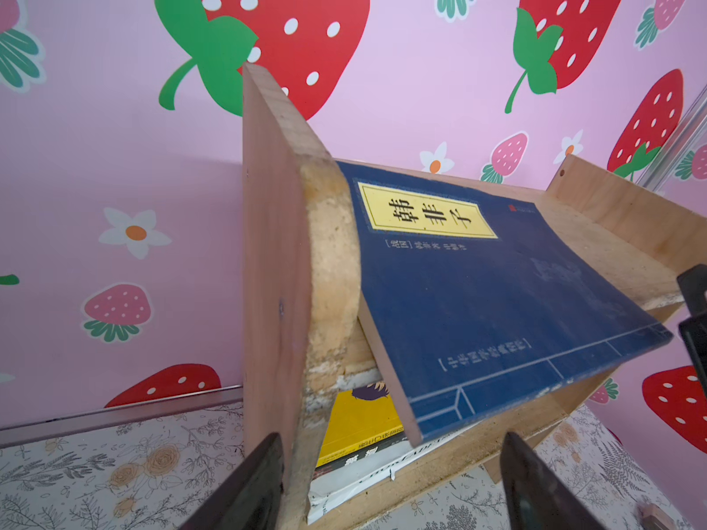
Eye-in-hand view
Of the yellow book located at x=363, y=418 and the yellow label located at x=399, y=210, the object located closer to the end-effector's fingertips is the yellow label.
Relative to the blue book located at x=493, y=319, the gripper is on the left.
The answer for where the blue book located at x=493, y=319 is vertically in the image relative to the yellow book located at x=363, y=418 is up.
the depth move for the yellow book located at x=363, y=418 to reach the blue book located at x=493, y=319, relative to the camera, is closer
